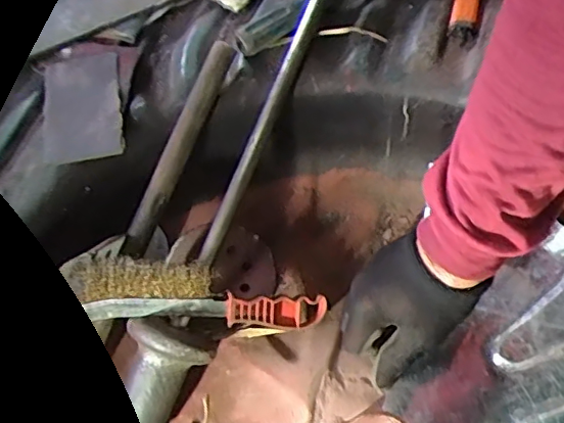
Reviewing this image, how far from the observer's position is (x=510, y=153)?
1.221 feet

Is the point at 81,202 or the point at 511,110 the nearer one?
the point at 511,110

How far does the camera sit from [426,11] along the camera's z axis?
0.557 meters

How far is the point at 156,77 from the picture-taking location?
574 millimetres

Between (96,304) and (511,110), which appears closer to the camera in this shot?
(511,110)

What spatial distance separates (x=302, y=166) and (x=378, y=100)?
0.388 ft

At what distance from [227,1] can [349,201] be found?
24.8cm

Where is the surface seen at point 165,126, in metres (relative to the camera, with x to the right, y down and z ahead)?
(-0.111, -0.081, 0.544)

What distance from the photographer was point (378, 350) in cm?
49.1

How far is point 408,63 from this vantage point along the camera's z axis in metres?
0.536

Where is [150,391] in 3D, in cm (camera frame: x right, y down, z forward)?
(-11.2, 15.4, 49.0)

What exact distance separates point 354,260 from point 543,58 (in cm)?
31.1

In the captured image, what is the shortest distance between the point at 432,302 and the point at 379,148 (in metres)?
0.207

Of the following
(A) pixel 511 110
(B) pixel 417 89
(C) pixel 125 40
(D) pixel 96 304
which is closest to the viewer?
(A) pixel 511 110

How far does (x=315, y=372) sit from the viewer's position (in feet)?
1.664

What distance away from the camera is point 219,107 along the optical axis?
545mm

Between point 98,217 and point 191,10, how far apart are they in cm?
24.5

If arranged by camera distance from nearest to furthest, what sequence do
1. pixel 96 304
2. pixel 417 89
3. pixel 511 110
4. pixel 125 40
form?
pixel 511 110 → pixel 96 304 → pixel 417 89 → pixel 125 40

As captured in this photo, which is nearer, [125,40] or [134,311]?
[134,311]

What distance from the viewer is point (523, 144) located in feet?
1.192

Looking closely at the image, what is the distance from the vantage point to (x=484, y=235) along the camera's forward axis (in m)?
0.406

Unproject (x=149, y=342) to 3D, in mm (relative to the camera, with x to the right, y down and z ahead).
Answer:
(-110, 109, 479)

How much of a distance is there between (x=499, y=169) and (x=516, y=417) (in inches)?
8.92
